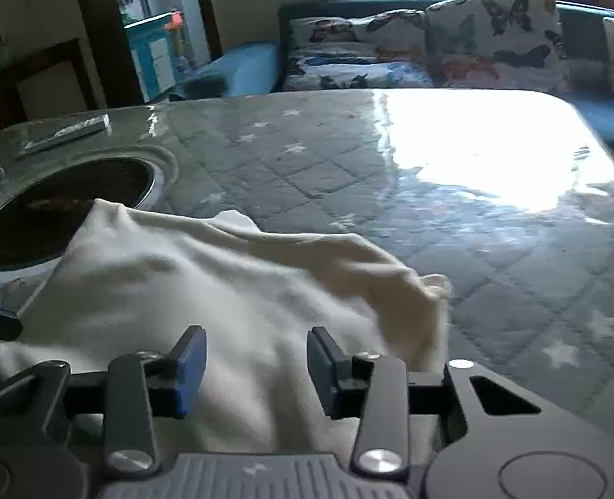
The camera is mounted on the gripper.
**Question:** What's the camera's distance to the point at (32, 138)? I need it in centimeters.
**Answer:** Roughly 67 centimeters.

**Question:** which is deeper the point at (274, 265) or the point at (503, 65)
**Answer:** The point at (503, 65).

**Question:** Tell me the distance from the camera to the point at (167, 178). I need it in centimeters.
**Answer:** Roughly 44 centimeters.

**Question:** distance between the point at (156, 282) and the point at (167, 178)? I need it in centimeters.
**Answer:** Roughly 25 centimeters.

**Question:** For this image, determine the depth of the point at (156, 282). I need it in centimeters.
**Answer:** Roughly 21 centimeters.

**Question:** Tell me the distance between the point at (144, 109) and the point at (32, 138). I need it in centimeters.
**Answer:** Roughly 24 centimeters.

**Question:** Now determine: the point at (144, 109) or the point at (28, 28), which is farther from the camera?
**Answer:** The point at (28, 28).

